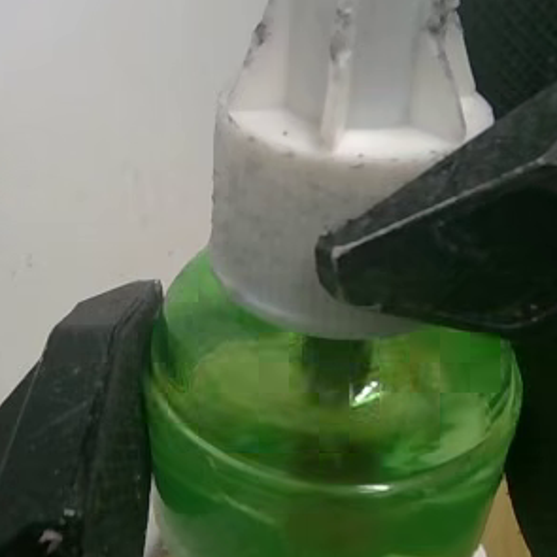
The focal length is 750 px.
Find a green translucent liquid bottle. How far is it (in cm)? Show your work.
Position in the image: (327, 472)
Opposite edges: (148, 414), (486, 511)
Apparent size = sqrt((486 - 148)^2 + (511 - 414)^2) = 352 px
Physical size: about 3.5 cm
Distance = focal length * physical size / apparent size = 750 * 3.5 / 352 = 7.5 cm
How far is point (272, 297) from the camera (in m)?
0.065
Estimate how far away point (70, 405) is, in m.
0.067
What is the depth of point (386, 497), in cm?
6.8
